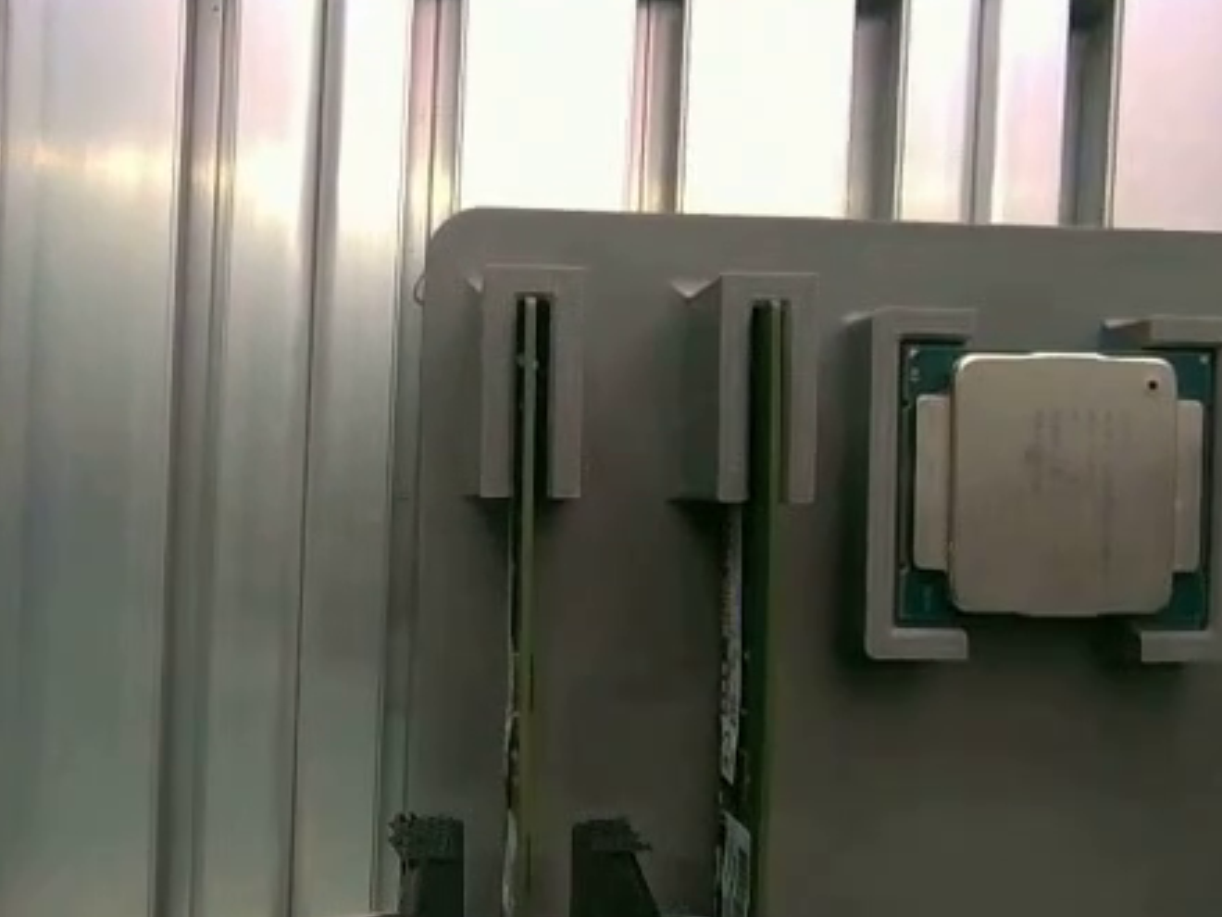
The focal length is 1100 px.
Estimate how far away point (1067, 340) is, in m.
0.19
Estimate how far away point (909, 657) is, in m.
0.18
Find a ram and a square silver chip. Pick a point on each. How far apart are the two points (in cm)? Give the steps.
Ram: at (523, 637), depth ≈ 17.0 cm
Square silver chip: at (1059, 484), depth ≈ 17.8 cm
Offset in the image plane ≈ 9.1 cm
Depth offset = 17.8 − 17.0 = 0.8 cm
Straight-line distance = √(offset in the image plane² + depth offset²) = √(9.1² + 0.8²) = 9.1 cm
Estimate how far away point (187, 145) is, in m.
0.20
